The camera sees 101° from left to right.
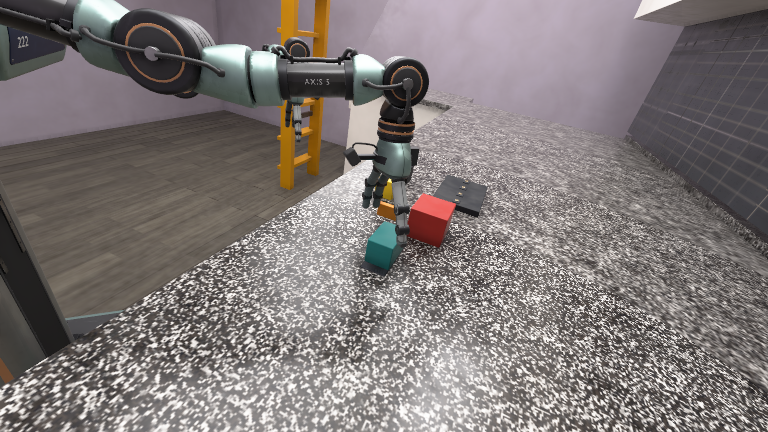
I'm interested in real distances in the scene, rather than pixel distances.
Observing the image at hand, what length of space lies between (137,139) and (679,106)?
416.1 cm

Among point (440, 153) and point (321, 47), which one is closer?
point (440, 153)

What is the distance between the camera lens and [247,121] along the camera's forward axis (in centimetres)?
410.4

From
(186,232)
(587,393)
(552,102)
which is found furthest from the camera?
(552,102)

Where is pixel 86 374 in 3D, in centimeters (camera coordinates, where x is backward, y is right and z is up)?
(-34.9, -32.5, -17.3)

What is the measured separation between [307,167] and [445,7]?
193.0 centimetres

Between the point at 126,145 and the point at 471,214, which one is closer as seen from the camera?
the point at 471,214

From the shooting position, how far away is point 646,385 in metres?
0.46

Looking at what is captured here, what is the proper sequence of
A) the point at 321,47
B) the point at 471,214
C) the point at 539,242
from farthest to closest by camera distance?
the point at 321,47 → the point at 471,214 → the point at 539,242

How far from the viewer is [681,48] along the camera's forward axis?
1.88 metres

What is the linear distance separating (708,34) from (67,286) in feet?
11.18

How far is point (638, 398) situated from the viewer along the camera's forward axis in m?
0.44

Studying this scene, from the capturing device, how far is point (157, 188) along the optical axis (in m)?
2.38

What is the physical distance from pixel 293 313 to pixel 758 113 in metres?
1.67

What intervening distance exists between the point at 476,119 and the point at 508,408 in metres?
1.85

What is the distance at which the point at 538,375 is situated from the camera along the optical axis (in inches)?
17.49

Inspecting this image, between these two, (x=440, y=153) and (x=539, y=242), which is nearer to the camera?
(x=539, y=242)

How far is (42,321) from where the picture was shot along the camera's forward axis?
862mm

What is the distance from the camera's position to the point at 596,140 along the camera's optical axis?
6.737ft

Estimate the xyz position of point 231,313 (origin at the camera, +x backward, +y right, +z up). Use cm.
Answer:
(-44.9, -21.4, -13.7)

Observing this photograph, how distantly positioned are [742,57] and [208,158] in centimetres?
351.9

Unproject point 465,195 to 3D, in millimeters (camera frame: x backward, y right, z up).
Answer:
(-897, 229, 58)

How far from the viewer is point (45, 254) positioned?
5.426ft
